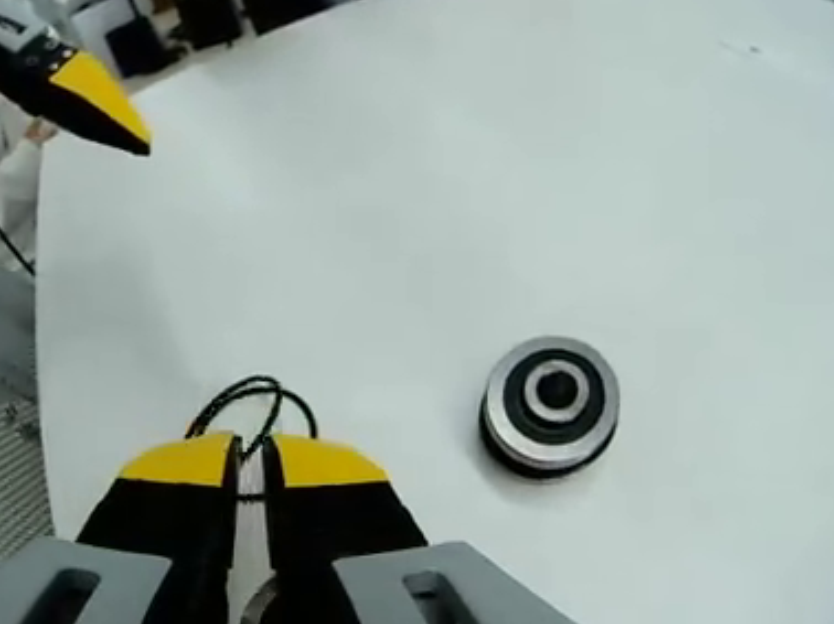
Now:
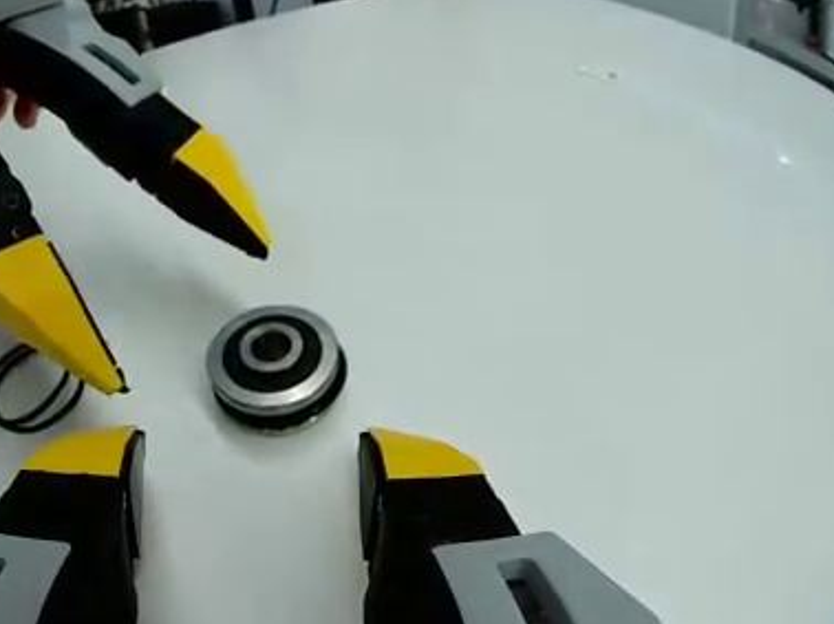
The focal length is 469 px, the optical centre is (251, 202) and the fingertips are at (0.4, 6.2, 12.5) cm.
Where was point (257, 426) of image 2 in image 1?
[526, 476]
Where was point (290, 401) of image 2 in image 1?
[568, 456]
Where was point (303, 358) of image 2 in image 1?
[587, 408]
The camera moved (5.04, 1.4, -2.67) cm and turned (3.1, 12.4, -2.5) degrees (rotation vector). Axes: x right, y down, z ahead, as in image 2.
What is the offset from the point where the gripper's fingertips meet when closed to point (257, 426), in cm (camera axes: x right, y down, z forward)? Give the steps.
Match in image 1: (526, 476)
Lens distortion: too large to triangulate
Estimated depth ≈ 13.2 cm
Right of the camera ≈ 0.2 cm
Down from the camera ≈ 6.9 cm
Offset = (right, down, depth) − fingertips = (0.2, 6.9, 13.2) − (0.4, 6.2, 12.5) = (-0.2, 0.7, 0.7) cm
Would the fingertips close on that exact spot? maybe
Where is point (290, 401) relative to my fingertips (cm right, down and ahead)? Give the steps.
Match in image 1: (568, 456)
Lens distortion: too large to triangulate
Estimated depth ≈ 12.4 cm
Right of the camera ≈ 1.1 cm
Down from the camera ≈ 5.6 cm
Offset = (right, down, depth) − fingertips = (1.1, 5.6, 12.4) − (0.4, 6.2, 12.5) = (0.7, -0.6, -0.1) cm
Would the fingertips close on that exact spot? yes
